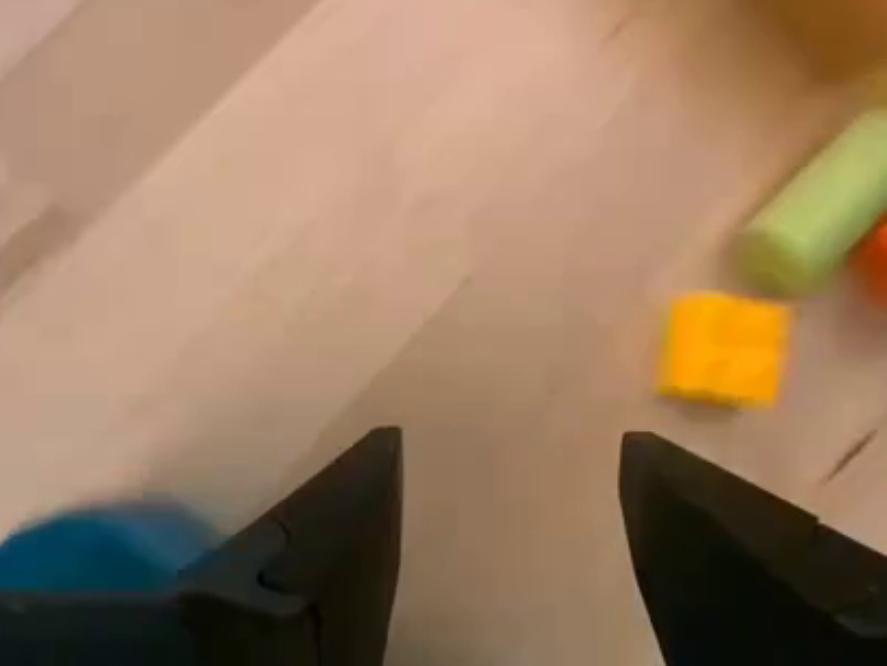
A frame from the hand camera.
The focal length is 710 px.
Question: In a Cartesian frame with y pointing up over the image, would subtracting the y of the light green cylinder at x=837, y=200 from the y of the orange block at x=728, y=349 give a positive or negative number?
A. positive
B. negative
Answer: B. negative

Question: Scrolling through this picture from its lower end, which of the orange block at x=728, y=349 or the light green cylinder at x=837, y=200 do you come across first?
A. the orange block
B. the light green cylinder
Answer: A. the orange block

